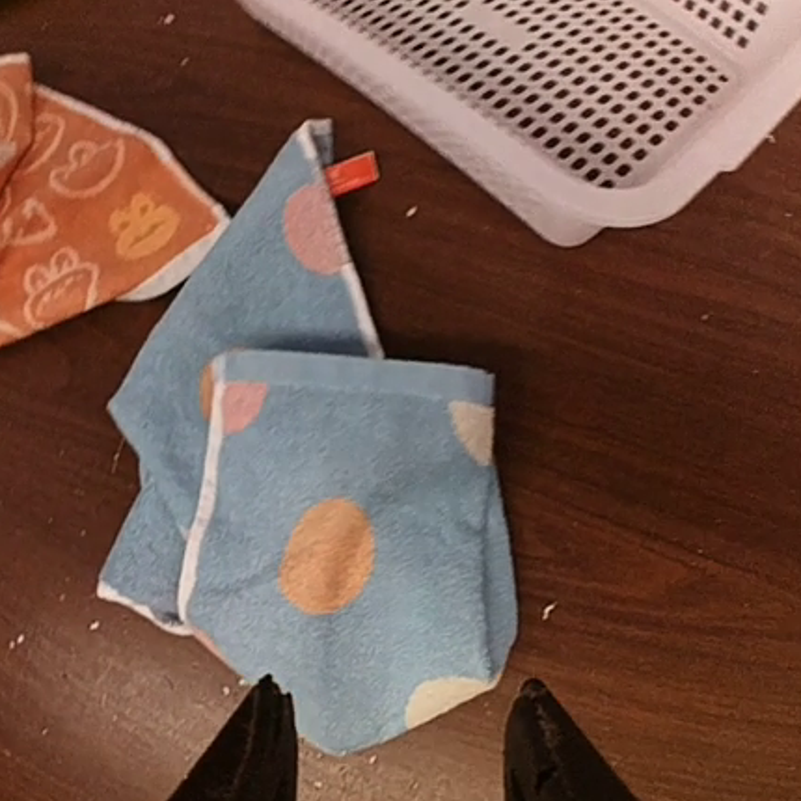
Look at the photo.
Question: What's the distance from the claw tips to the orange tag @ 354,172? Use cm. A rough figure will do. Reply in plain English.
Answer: Right now, the orange tag @ 354,172 is 28 centimetres from the gripper tips.

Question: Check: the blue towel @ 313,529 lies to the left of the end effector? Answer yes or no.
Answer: Yes.

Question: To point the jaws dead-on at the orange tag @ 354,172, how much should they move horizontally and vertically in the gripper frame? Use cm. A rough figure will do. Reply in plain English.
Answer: To center the orange tag @ 354,172 on the tool axis, the gripper moves 2 centimetres left and 5 centimetres up.

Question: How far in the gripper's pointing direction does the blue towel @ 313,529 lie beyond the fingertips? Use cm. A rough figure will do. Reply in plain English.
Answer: Depth-wise, along the approach, the blue towel @ 313,529 lies in front of the fingers by 14 centimetres.

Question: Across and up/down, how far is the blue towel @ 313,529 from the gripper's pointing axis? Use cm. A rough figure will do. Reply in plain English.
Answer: To line the gripper up with the blue towel @ 313,529 in its own frame, it should move 3 centimetres left and 7 centimetres down.

